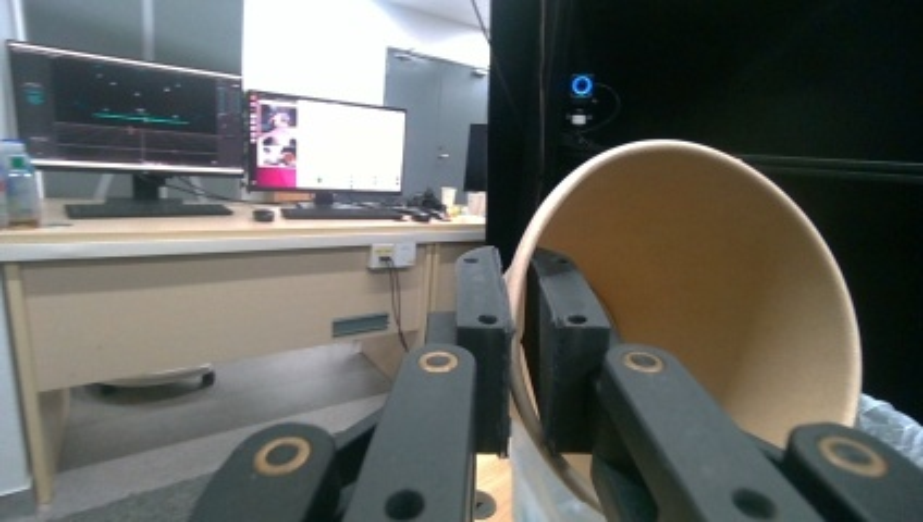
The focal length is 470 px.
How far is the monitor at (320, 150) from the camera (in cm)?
180.5
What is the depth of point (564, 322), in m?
0.08
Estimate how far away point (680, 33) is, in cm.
128.4
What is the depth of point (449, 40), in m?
4.64
